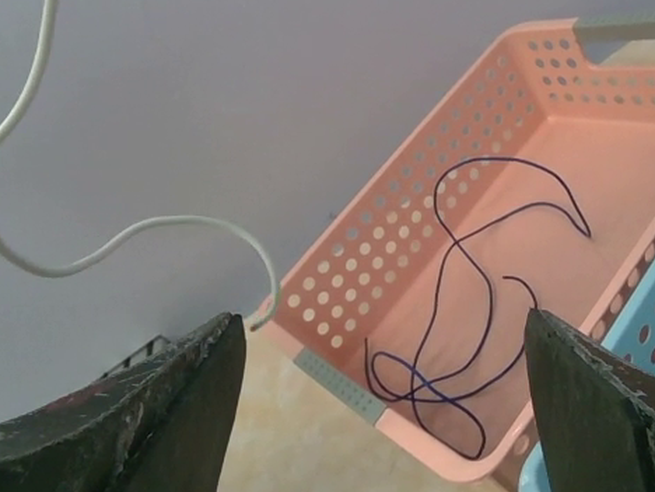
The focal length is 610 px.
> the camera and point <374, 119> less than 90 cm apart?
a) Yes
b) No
a) Yes
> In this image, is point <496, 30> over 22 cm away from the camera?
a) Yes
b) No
a) Yes
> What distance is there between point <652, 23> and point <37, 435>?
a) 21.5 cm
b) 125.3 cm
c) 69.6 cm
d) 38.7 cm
d) 38.7 cm
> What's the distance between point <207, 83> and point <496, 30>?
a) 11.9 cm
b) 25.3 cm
b) 25.3 cm
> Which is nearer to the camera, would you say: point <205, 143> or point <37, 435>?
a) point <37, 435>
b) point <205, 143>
a) point <37, 435>
